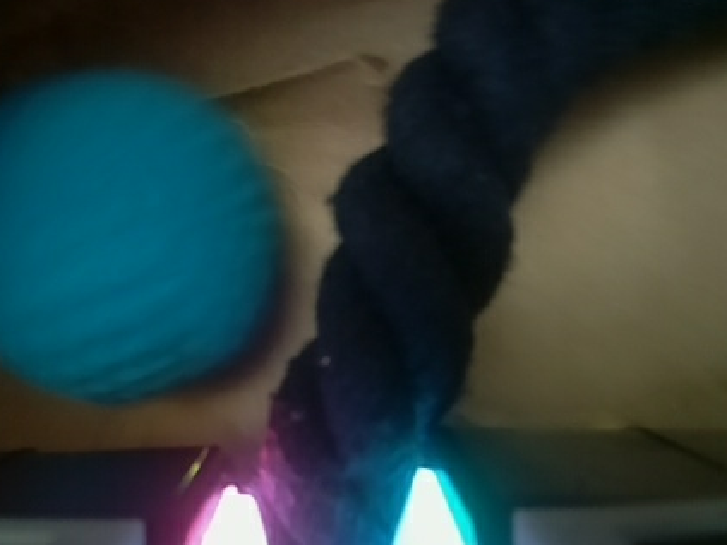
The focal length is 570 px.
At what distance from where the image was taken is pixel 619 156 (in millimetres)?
77

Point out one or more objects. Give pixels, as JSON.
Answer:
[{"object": "turquoise ball", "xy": [108, 259]}, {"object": "blue rope", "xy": [424, 259]}]

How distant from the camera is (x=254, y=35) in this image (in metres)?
0.09

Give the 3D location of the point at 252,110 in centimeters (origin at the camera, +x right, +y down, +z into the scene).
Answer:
(-1.7, -2.5, 8.5)

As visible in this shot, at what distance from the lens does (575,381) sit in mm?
75

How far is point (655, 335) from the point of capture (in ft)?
0.24

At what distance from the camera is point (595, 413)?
0.243 ft

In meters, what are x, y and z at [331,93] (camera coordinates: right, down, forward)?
(-0.005, -0.026, 0.083)

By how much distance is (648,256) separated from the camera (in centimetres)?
7.6

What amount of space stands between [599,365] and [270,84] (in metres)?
0.06

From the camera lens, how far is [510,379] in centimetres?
7.3

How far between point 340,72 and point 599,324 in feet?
0.17

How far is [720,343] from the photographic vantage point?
7.3cm
